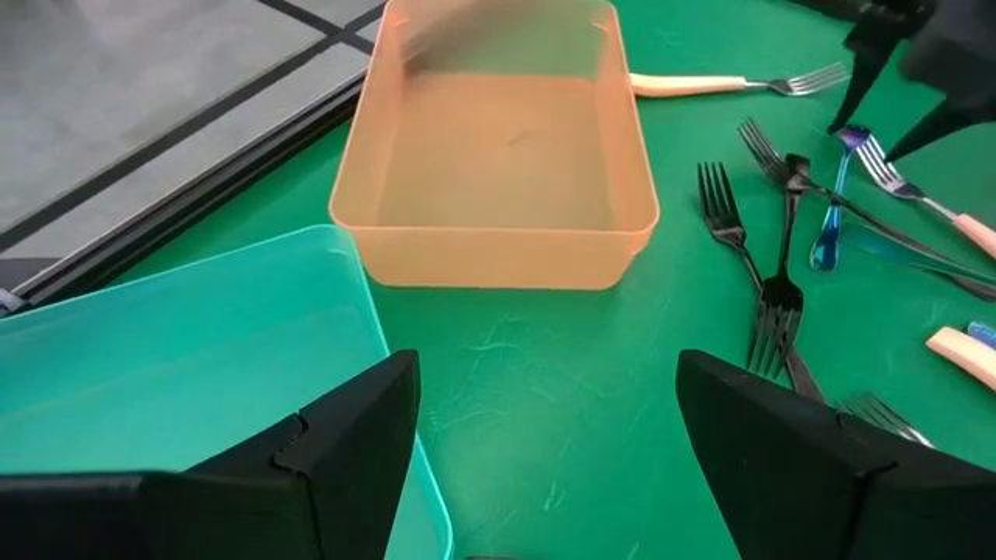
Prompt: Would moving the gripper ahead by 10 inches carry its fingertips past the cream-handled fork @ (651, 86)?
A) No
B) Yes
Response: A

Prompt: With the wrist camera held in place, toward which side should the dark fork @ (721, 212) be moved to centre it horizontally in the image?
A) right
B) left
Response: B

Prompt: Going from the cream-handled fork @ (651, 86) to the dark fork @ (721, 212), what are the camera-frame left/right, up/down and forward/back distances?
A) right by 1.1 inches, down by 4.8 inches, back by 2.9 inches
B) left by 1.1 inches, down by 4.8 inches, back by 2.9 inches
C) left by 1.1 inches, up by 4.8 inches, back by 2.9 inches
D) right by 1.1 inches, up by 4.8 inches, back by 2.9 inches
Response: A

